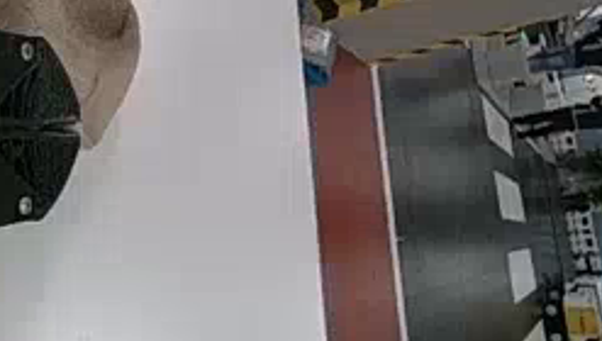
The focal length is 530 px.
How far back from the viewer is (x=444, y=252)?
157.45 inches

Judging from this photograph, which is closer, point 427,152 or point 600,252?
point 427,152

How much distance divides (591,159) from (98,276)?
12.846 metres

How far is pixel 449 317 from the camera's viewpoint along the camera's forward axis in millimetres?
3858

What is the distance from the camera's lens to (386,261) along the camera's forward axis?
292.2cm

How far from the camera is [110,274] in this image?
0.270 meters

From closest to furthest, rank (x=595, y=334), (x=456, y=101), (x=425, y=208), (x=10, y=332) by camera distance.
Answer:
(x=10, y=332), (x=425, y=208), (x=456, y=101), (x=595, y=334)

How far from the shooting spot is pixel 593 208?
38.328 feet

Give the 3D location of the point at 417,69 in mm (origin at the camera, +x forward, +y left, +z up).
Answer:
(4110, -891, 785)

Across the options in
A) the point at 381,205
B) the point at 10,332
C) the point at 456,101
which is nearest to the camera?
the point at 10,332

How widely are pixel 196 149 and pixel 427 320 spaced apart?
3.309m

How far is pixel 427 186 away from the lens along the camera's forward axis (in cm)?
387.5

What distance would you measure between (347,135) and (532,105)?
259.75 inches

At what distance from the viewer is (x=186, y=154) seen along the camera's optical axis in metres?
0.332

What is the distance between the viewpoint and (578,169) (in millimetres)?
11697

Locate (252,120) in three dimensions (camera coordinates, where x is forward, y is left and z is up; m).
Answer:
(0.402, 0.038, 0.039)

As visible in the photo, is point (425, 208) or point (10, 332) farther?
point (425, 208)

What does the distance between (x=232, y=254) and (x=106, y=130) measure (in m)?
0.128

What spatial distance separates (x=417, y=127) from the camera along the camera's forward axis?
12.656 ft

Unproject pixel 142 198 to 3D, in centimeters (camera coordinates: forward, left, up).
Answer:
(29.6, 9.0, -1.6)

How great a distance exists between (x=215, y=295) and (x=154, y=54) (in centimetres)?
15.7

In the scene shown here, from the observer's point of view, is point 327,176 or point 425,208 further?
point 425,208

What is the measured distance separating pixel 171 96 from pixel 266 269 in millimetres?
146
